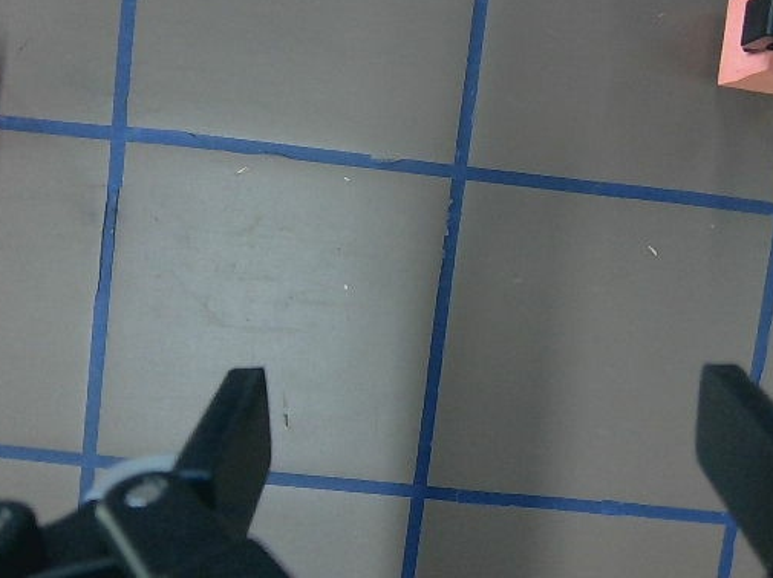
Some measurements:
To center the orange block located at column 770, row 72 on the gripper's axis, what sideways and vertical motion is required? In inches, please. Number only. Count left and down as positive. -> (-7.7, -2.4)
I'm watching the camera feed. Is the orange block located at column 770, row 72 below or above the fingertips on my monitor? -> above
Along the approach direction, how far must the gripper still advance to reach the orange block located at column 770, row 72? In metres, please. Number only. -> 0.315
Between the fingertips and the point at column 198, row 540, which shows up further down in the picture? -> the point at column 198, row 540
